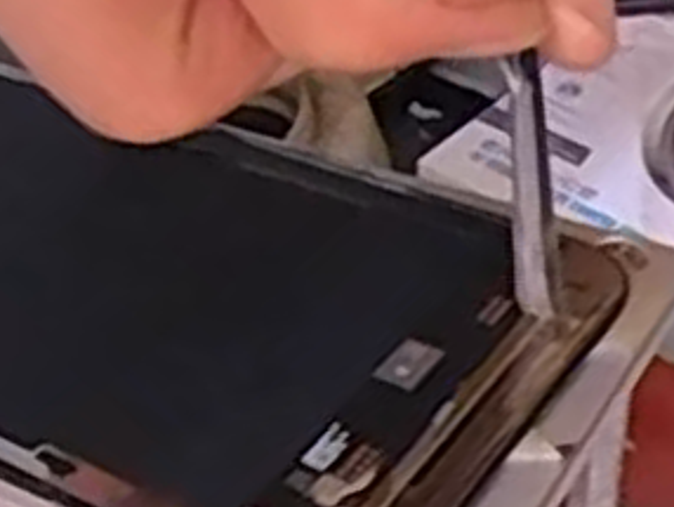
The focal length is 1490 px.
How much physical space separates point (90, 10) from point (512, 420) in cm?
7.2

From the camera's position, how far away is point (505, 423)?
0.177m

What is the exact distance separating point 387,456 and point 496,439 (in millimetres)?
13

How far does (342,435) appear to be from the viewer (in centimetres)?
17.5

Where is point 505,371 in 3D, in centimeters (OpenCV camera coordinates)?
(2.0, 1.4, 18.3)

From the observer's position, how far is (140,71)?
0.143m

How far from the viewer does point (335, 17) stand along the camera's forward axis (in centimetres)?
14.3

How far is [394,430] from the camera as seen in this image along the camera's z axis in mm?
176

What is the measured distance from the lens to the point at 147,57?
14.3 cm

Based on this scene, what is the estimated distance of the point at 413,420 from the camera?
177 mm

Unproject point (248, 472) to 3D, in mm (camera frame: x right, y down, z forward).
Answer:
(-10, 25, 171)

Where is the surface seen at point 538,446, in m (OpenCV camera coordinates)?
(0.023, 0.022, 0.175)

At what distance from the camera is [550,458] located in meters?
0.175

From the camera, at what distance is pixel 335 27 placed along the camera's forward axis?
0.473 feet
